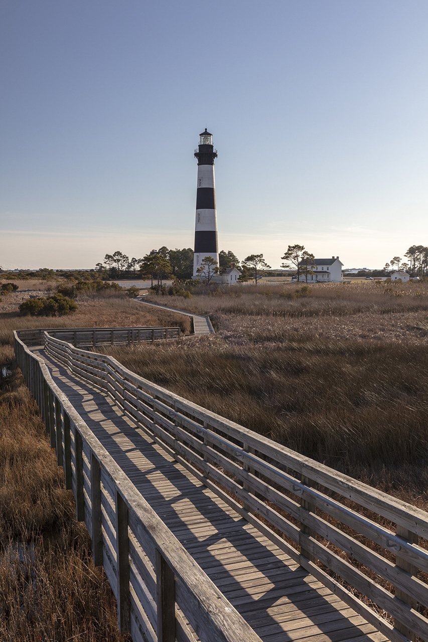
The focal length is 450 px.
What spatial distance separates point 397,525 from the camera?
3.07 metres

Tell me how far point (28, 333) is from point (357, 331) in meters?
15.9

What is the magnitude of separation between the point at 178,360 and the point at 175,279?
2171 inches

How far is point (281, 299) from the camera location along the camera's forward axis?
4356cm

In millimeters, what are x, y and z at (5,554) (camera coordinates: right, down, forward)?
(-2676, 2994, 5809)

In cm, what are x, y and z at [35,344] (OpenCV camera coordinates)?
(-860, 115, 2181)

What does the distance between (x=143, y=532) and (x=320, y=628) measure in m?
1.68

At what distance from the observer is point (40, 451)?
30.2 feet

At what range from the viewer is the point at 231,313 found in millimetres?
33562

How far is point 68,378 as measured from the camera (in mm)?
13695

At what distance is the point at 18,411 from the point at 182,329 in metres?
15.6

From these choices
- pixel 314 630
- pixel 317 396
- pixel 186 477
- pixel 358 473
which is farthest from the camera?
pixel 317 396

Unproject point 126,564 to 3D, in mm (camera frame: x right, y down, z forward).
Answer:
(-663, 1846, 3441)

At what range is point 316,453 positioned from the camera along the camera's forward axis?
8.74 m

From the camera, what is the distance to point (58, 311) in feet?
109

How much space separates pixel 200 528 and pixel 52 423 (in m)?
4.67

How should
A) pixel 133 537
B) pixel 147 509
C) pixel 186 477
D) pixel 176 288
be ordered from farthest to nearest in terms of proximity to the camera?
pixel 176 288 → pixel 186 477 → pixel 133 537 → pixel 147 509

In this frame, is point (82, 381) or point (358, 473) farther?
point (82, 381)

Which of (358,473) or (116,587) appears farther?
(358,473)

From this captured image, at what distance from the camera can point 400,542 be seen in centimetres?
286

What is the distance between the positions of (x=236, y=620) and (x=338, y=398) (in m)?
10.0

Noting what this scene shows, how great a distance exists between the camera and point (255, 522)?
4.70 metres

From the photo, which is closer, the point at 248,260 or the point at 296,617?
the point at 296,617
